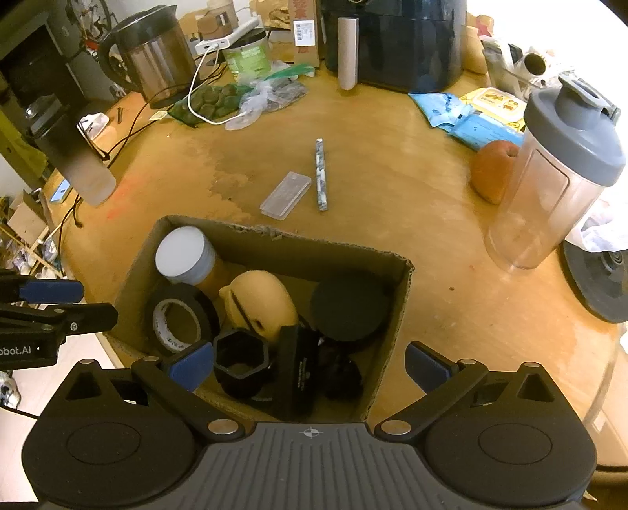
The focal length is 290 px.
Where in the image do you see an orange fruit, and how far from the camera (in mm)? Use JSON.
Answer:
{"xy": [491, 172], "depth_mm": 265}

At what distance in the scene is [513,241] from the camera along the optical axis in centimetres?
22.5

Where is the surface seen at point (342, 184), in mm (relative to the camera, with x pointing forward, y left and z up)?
(342, -39, 106)

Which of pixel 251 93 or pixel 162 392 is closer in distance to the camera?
pixel 162 392

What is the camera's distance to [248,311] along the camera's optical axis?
21.6 centimetres

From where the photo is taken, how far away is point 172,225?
0.26m

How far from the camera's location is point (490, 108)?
0.34 m

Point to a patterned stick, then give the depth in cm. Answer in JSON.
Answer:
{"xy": [321, 174], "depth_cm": 33.3}

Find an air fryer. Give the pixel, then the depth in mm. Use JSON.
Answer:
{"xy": [393, 39], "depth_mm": 349}

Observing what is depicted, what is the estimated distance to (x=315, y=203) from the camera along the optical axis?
0.33 meters

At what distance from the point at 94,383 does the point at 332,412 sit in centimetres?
19.2

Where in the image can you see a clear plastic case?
(285, 194)

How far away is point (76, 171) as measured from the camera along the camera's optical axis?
1.165 feet

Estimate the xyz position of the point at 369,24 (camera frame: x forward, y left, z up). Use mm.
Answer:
(338, -95, 397)

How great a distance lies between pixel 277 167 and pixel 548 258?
35.9cm

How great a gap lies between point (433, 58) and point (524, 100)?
0.556 feet

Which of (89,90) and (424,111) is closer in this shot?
(424,111)

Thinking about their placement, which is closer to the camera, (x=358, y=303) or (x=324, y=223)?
(x=358, y=303)

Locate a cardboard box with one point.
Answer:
[393, 313]

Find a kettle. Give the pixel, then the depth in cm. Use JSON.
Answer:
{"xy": [152, 58], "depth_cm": 47.1}

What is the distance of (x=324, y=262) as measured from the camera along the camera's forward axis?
0.777 feet

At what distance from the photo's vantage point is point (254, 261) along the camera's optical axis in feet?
0.90

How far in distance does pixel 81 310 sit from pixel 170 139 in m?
0.46
